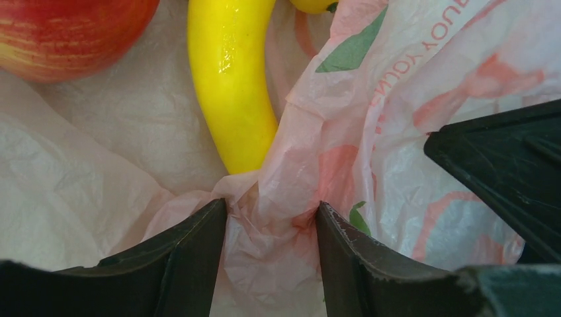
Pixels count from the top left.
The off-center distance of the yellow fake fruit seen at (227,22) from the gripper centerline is 0.6 inches left.
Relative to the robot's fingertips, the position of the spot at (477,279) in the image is lower.
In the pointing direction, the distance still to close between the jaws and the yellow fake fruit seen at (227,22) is 1.4 inches.
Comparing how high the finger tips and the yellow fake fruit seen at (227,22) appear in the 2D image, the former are lower.
